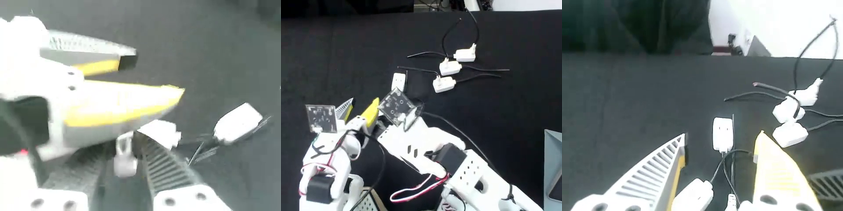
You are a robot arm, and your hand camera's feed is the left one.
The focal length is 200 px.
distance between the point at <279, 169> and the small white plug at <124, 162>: 8.9 inches
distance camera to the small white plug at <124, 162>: 4.6 inches
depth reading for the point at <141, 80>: 12.3 inches
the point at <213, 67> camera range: 12.6 inches
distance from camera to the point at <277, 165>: 9.7 inches
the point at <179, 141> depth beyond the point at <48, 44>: 5.8 inches
